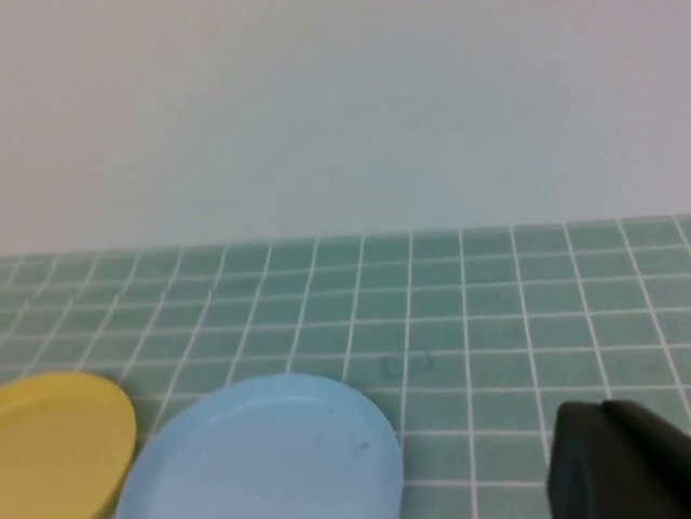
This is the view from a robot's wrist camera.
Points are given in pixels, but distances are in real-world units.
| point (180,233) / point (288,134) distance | 17.7 centimetres |
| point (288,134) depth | 58.6 centimetres |
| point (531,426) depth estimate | 45.5 centimetres |
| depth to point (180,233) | 68.5 centimetres |
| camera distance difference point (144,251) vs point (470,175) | 11.2 centimetres |
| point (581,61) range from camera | 50.8 centimetres |
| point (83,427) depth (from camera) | 51.9 centimetres |
